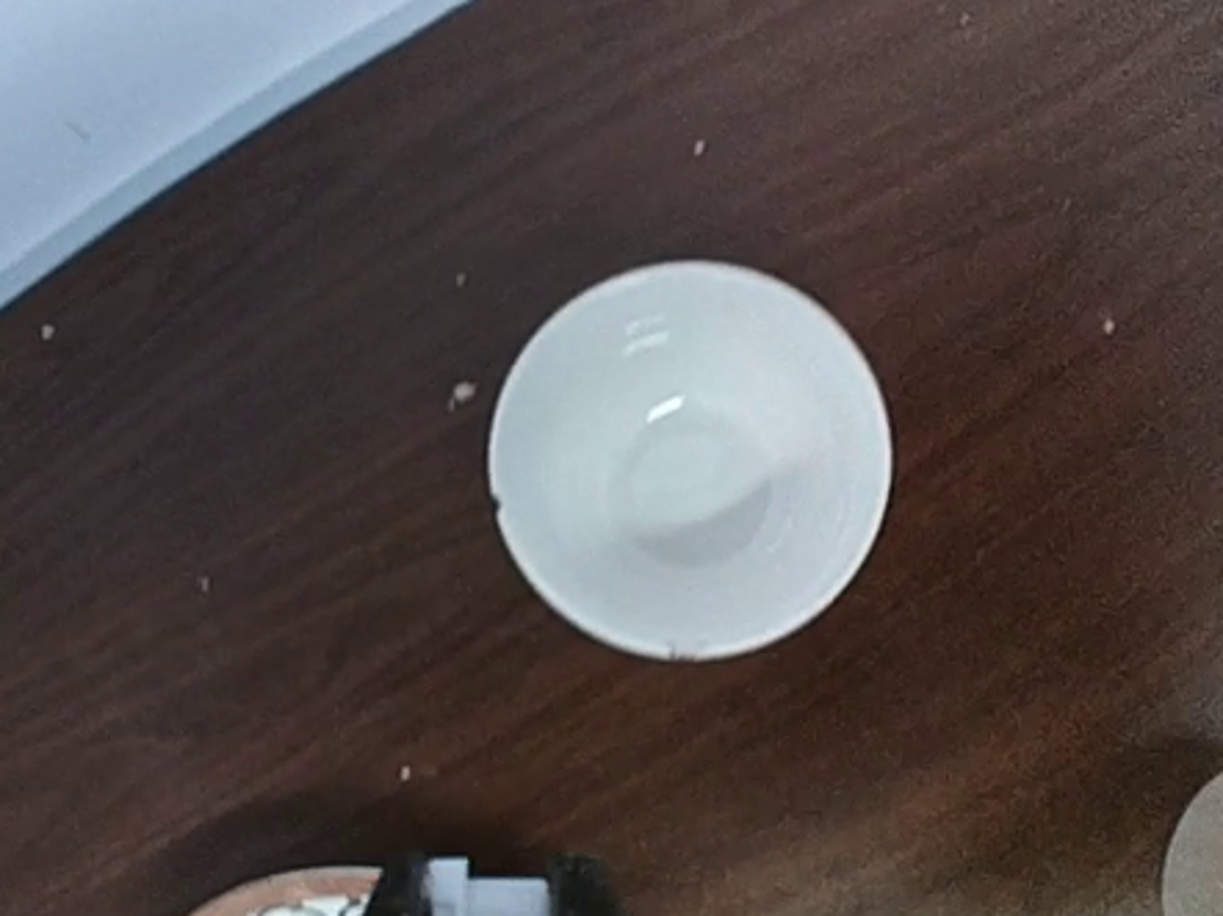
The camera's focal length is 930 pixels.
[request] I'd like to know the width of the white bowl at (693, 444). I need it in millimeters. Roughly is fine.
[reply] 116 millimetres.
